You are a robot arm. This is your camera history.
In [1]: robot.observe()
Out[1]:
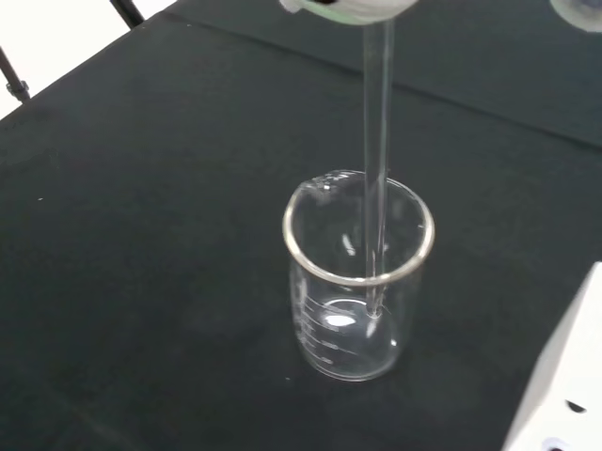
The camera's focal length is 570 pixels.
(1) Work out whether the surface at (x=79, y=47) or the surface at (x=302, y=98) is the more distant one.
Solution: surface at (x=79, y=47)
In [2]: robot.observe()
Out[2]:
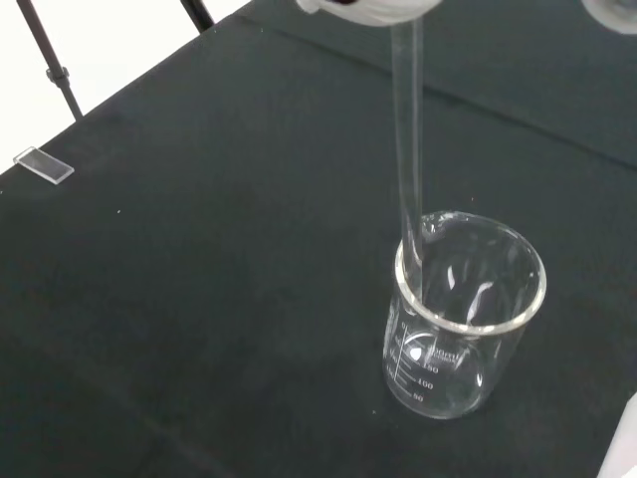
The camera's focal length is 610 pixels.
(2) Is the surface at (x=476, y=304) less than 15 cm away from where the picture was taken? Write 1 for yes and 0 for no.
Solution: 0
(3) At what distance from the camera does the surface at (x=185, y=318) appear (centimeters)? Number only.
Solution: 36.8
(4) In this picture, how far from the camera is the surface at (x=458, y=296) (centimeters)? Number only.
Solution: 32.6
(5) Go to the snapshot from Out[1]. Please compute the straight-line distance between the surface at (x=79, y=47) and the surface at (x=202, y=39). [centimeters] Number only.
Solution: 66.7
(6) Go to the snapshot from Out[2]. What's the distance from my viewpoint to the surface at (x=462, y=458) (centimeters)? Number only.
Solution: 31.7
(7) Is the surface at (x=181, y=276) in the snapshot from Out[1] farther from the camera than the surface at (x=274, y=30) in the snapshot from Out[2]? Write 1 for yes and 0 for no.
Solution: 0
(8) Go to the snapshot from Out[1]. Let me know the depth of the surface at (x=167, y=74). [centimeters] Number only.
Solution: 50.6
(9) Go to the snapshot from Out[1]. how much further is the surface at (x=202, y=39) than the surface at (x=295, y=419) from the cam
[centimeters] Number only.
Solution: 24.4
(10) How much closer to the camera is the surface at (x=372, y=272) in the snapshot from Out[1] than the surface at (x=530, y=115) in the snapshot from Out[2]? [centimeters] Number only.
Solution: 18.5
